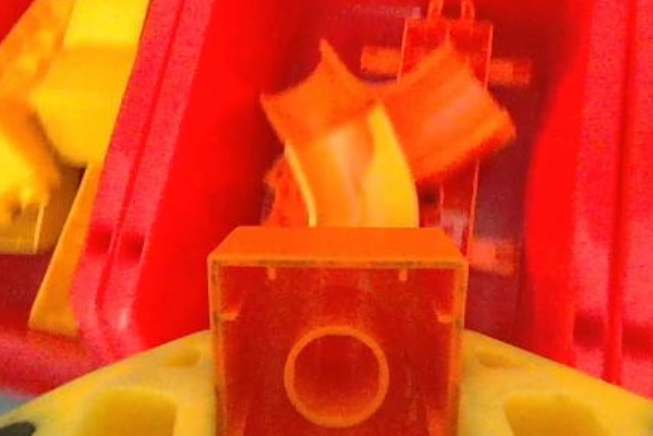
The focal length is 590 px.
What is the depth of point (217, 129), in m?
0.18
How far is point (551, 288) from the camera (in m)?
0.15
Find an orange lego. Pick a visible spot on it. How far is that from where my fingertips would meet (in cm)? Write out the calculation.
Where the fingertips would meet: pixel (345, 360), depth ≈ 9.3 cm
Orange lego: pixel (339, 378), depth ≈ 7.8 cm
Forward = object depth - fingertip depth = 7.8 - 9.3 = -1.5 cm
Right of the fingertips ≈ -0.1 cm
Down from the fingertips ≈ -0.4 cm
Total distance = √(forward² + right² + down²) = √((-1.5)² + (-0.1)² + (-0.4)²) = 1.6 cm
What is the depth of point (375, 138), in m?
0.17
